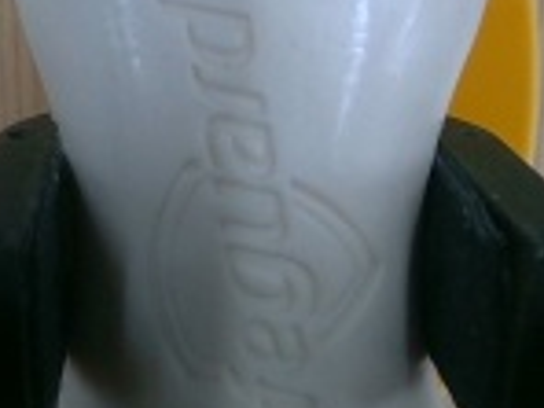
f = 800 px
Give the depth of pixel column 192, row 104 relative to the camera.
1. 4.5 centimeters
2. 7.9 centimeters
2
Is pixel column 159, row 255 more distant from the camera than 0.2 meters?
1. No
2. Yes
1
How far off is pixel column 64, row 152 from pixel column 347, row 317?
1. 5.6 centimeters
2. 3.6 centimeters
2
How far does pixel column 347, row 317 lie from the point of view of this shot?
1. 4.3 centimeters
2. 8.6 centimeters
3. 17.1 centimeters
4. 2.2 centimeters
2
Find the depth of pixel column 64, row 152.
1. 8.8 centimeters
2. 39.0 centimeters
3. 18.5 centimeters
1
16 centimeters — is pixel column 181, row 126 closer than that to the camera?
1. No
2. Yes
2
